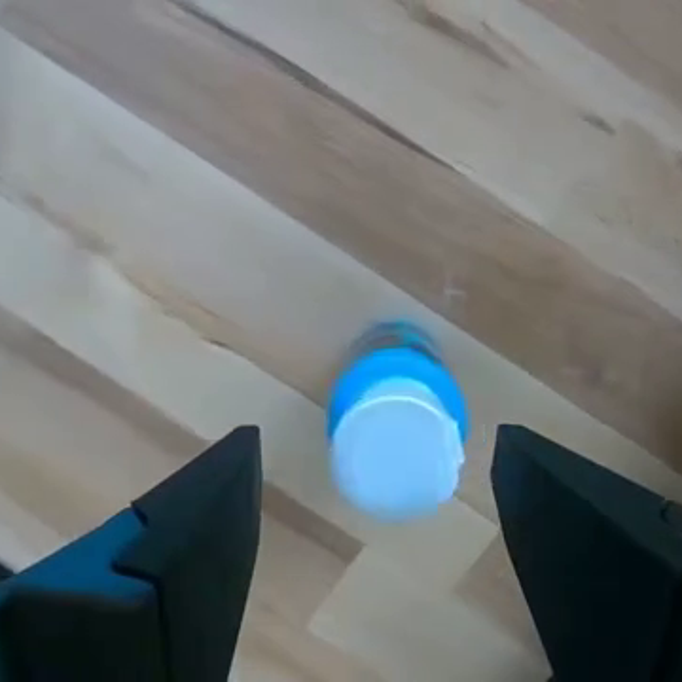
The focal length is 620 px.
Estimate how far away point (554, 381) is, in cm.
21.7
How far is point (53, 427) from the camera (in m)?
0.238
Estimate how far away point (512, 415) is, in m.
0.221
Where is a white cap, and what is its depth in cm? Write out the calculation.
Pixel: (398, 444)
Opposite edges: (354, 406), (441, 501)
Span in the image = sqrt((441 - 354)^2 + (501 - 406)^2) = 129 px
Actual span ≈ 2.6 cm
Depth = focal length * actual span / span in the image = 620 * 2.6 / 129 = 12.5 cm
